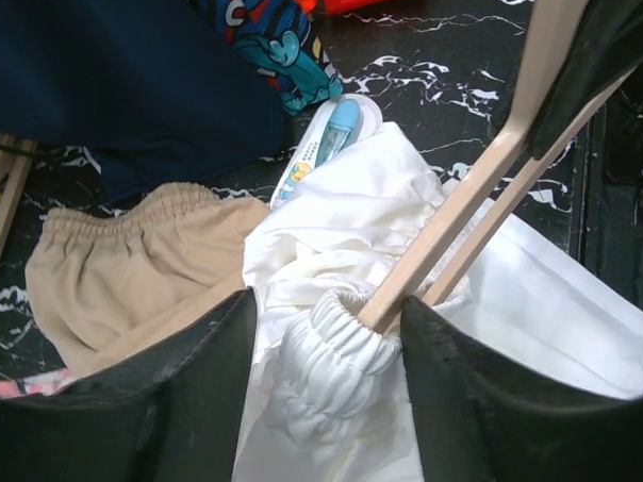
Compute the depth of the point at x=496, y=318 in camera coordinates.
About 36.5cm.
please estimate depth for the point at x=102, y=396
About 6.7cm.
What's the camera depth reading for the point at x=557, y=166?
About 41.8cm.
How far from the camera would you say the point at x=608, y=311 is?
About 36.2cm.
How far is the point at x=213, y=75 from me, looking through this camera?
About 37.4cm.
Report the depth value at the point at x=243, y=42.
About 42.3cm.
Find out if the point at x=516, y=225 is farther than 70cm from the camera
No.
